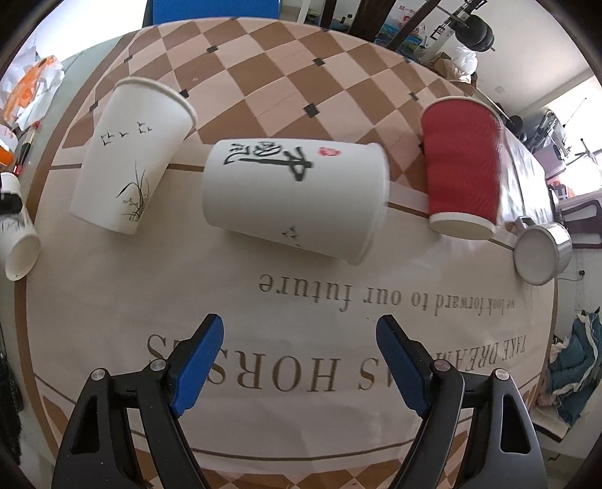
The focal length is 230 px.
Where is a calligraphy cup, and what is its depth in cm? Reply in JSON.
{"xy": [297, 199], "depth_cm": 10.5}
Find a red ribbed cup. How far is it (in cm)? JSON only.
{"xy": [461, 166], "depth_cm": 13.7}
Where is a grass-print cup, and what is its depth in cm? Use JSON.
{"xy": [132, 166], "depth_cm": 10.0}
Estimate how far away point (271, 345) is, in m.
0.153
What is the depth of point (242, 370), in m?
0.147
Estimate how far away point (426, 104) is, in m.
0.212
